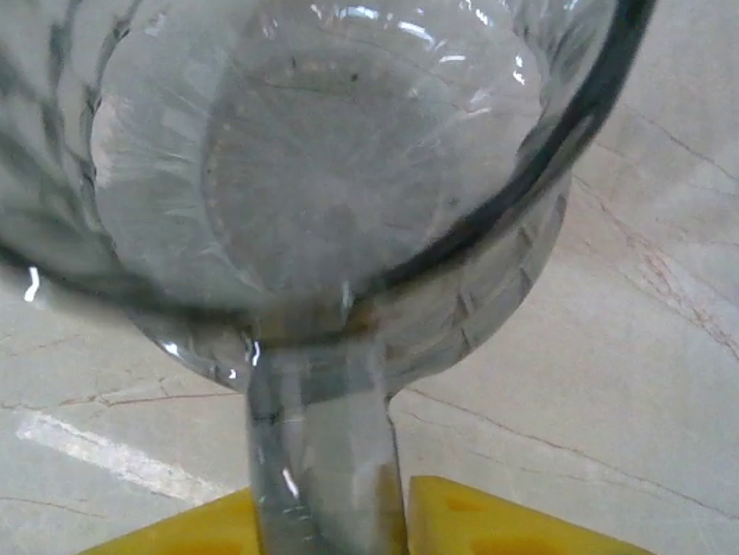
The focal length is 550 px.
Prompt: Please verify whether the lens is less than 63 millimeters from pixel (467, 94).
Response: No

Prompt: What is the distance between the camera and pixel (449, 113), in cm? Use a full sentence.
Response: Relative to the camera, pixel (449, 113) sits at a depth of 14.2 centimeters.

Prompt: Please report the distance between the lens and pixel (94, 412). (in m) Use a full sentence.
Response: Measured from the camera, pixel (94, 412) is 0.139 meters away.

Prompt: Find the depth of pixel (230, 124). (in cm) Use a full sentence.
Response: The camera is separated from pixel (230, 124) by 14.2 centimeters.

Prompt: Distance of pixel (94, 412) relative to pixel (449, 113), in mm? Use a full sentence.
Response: The distance from pixel (449, 113) to pixel (94, 412) is 120 millimeters.

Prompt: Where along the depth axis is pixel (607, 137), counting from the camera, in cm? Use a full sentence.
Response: From the lens, pixel (607, 137) is about 14.3 centimeters away.

